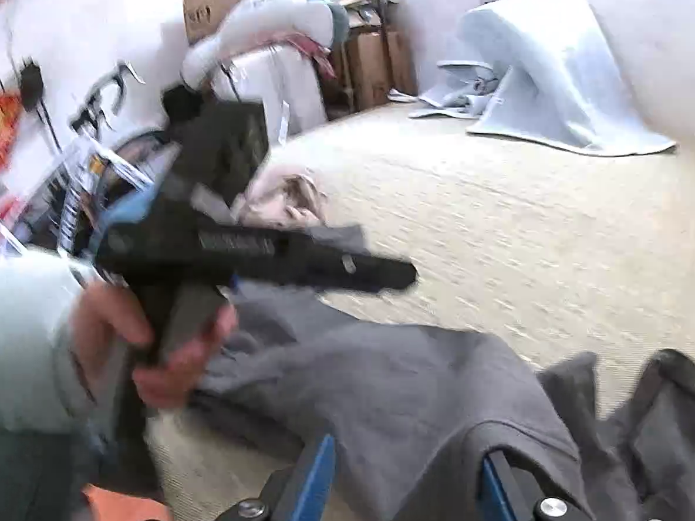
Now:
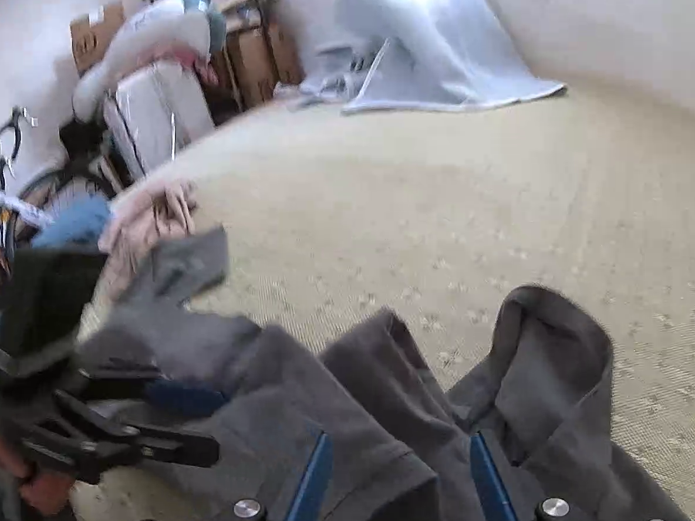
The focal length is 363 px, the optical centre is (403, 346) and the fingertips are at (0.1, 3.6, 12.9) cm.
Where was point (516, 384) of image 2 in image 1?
[652, 432]
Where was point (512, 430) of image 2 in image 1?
[643, 471]
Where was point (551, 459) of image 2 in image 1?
[674, 500]
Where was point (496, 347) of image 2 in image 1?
[636, 398]
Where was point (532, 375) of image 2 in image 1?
[664, 427]
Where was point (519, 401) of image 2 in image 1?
[652, 447]
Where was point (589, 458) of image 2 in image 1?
out of view
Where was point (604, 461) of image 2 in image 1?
out of view
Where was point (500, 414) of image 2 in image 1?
[634, 455]
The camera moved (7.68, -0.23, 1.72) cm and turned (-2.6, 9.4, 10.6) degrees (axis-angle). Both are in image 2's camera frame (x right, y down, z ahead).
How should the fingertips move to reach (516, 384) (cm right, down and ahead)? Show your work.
Match in image 1: (652, 432)
Lens distortion: too large to triangulate
Estimated depth ≈ 22.6 cm
Right of the camera ≈ 7.4 cm
Down from the camera ≈ 2.5 cm
Offset = (right, down, depth) - fingertips = (7.4, 2.5, 22.6) - (0.1, 3.6, 12.9) = (7.3, -1.1, 9.7) cm
Between the fingers? no
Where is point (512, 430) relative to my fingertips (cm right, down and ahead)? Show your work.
Match in image 1: (643, 471)
Lens distortion: too large to triangulate
Estimated depth ≈ 21.3 cm
Right of the camera ≈ 6.7 cm
Down from the camera ≈ 5.2 cm
Offset = (right, down, depth) - fingertips = (6.7, 5.2, 21.3) - (0.1, 3.6, 12.9) = (6.6, 1.6, 8.4) cm
Between the fingers? no
